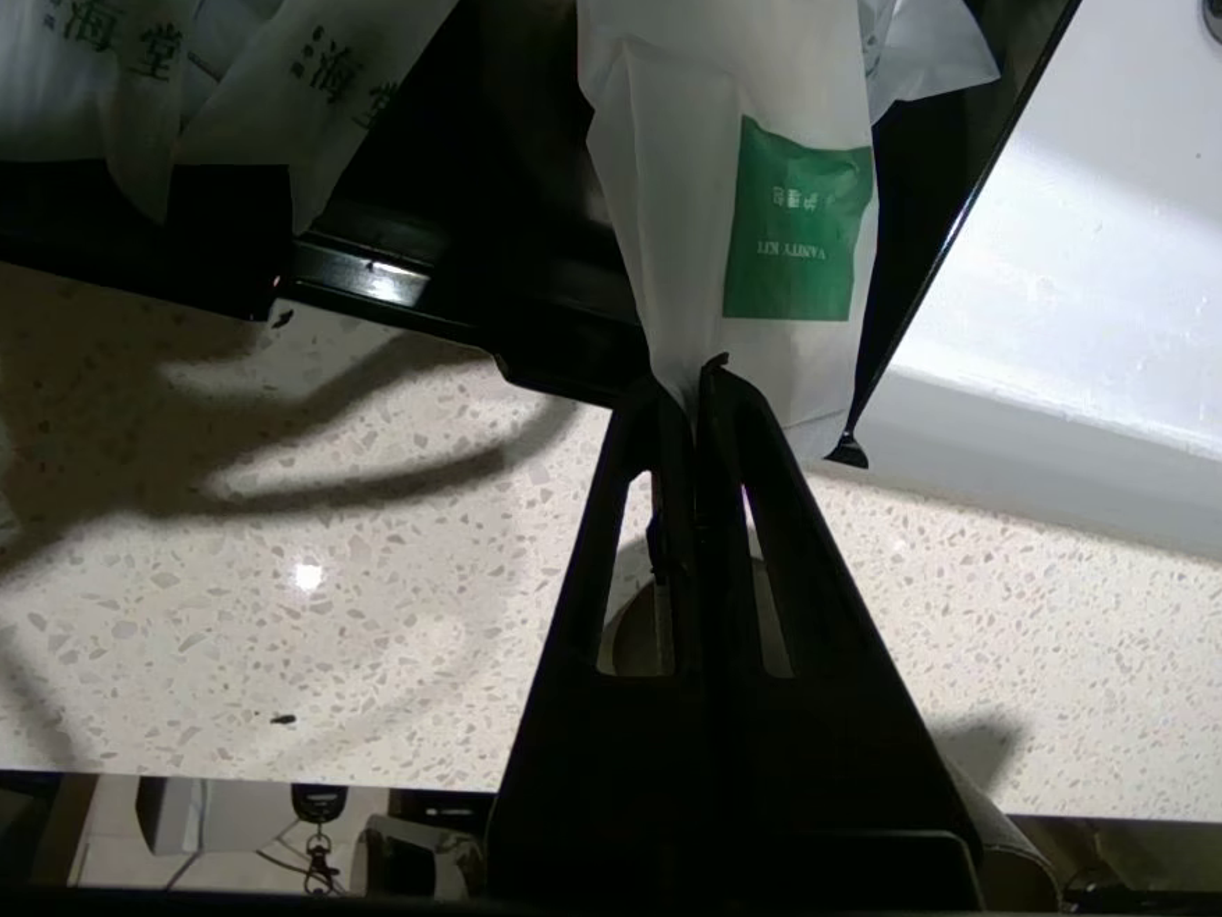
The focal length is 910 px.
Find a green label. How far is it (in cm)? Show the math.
Location: (800, 185)
Opposite edges: (789, 319), (808, 148)
Span in pixels = sqrt((808 - 789)^2 + (319 - 148)^2) = 172 px
Real span ≈ 2.7 cm
Depth = focal length * real span / span in pixels = 910 * 2.7 / 172 = 14.3 cm
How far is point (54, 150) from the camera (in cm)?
15.1
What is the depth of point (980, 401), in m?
0.419
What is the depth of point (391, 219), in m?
0.195
